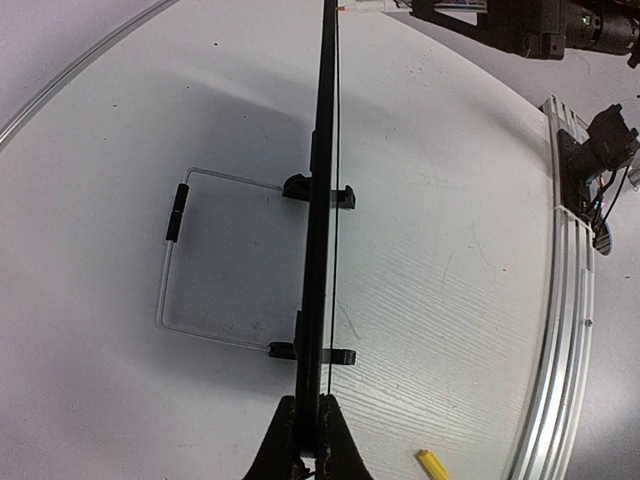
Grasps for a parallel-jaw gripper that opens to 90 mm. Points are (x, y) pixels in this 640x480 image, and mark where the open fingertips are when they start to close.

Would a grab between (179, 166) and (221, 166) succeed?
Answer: No

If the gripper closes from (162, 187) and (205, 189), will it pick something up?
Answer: Yes

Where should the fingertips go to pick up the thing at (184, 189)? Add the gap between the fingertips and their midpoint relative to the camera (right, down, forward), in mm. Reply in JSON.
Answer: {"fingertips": [[158, 207], [199, 219]], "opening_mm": 45, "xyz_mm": [-129, -20, 314]}

